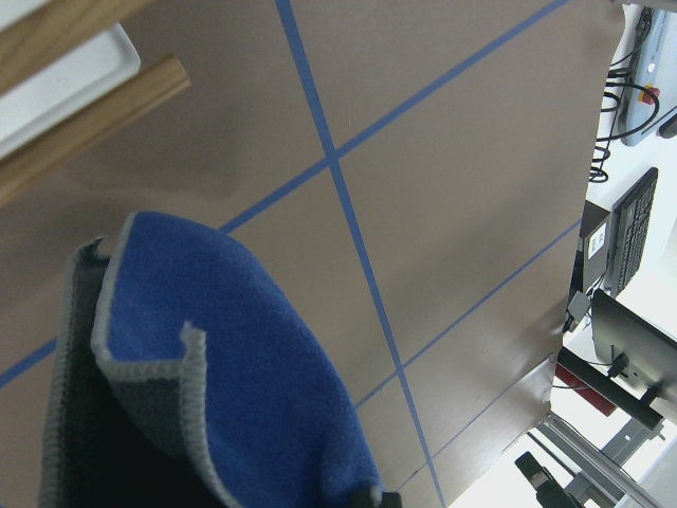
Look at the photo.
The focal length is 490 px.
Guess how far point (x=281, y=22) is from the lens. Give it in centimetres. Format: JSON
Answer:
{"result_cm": 33.6}
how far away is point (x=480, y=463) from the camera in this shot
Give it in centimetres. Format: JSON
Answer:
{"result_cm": 129.8}
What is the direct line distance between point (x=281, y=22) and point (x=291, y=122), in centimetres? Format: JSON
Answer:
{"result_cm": 7.3}
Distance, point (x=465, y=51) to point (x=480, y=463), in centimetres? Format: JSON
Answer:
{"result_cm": 114.7}
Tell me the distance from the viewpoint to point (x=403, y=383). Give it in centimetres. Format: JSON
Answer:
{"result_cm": 75.6}
